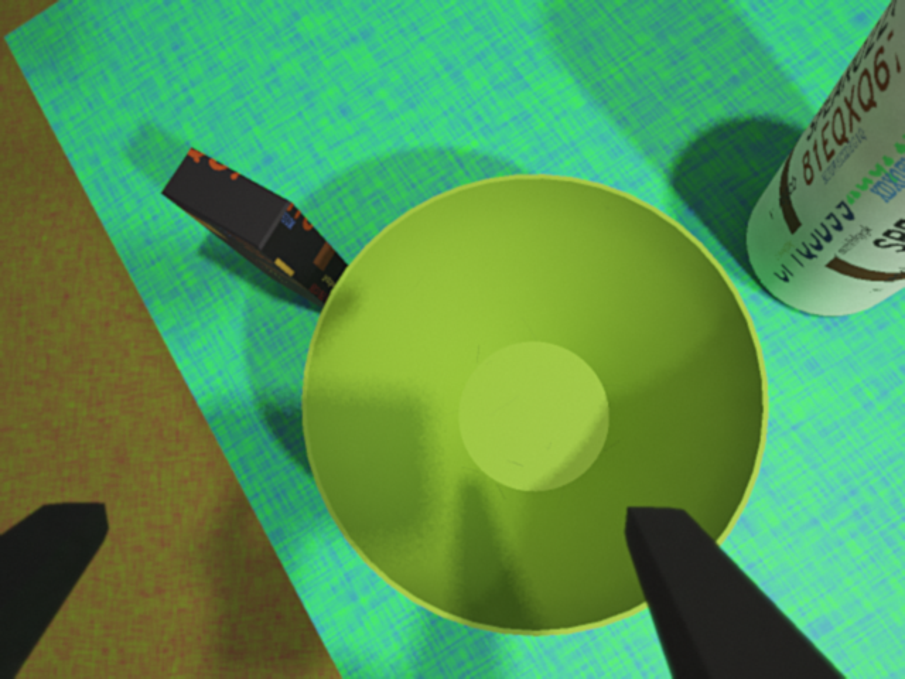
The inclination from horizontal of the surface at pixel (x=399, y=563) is 70 degrees.
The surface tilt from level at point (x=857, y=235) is 90 degrees.
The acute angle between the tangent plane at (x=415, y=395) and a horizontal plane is 54 degrees.
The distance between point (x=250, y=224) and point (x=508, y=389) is 4.2 inches.
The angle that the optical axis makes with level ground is 75 degrees.
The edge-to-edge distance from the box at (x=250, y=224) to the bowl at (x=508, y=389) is 0.6 inches.
